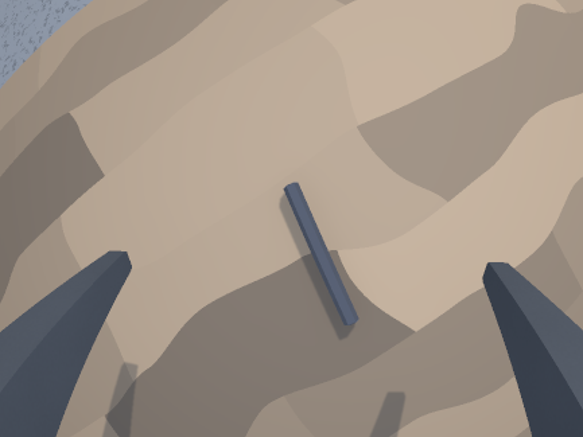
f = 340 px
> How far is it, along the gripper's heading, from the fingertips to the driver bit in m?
~0.027 metres
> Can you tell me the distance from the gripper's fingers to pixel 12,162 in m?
~0.175 metres
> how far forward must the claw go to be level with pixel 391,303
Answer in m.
~0.021 metres
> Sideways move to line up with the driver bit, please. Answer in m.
0.005 metres right
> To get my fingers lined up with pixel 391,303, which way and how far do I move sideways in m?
0.031 metres right
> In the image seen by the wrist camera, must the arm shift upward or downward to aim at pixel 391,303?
Down
